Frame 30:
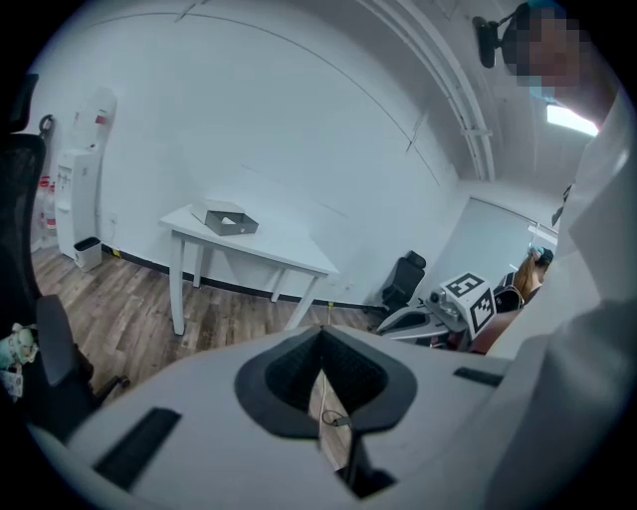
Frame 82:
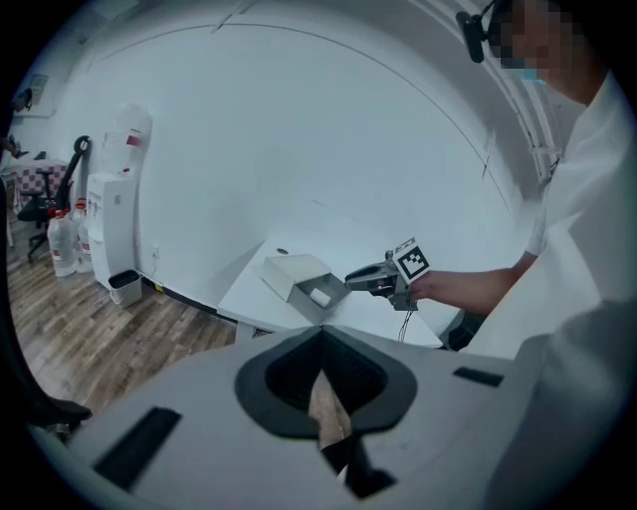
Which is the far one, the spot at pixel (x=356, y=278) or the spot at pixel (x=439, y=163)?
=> spot at pixel (x=439, y=163)
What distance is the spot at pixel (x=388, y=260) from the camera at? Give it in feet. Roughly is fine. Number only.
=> 1
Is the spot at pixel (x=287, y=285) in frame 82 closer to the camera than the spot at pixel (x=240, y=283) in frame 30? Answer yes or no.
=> Yes
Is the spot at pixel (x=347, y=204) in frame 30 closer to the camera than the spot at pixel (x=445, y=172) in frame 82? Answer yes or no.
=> No
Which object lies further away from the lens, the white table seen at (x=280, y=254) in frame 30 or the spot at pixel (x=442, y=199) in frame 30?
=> spot at pixel (x=442, y=199) in frame 30
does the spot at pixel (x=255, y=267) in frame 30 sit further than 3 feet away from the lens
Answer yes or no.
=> Yes
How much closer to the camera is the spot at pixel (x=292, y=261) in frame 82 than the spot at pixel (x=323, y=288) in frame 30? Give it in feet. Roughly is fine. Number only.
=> 4
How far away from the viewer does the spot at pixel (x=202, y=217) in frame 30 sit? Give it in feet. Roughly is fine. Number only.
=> 2
